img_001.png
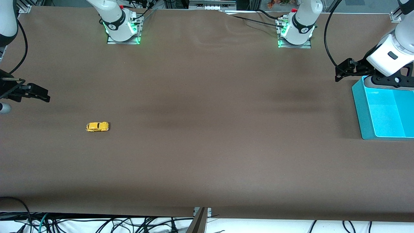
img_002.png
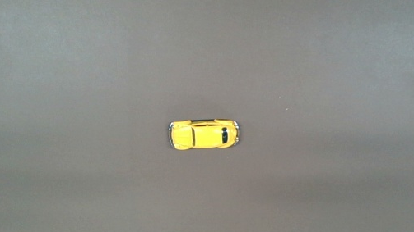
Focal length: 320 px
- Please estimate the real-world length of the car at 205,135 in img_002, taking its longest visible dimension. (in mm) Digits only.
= 113
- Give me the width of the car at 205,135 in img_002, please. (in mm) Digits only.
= 43
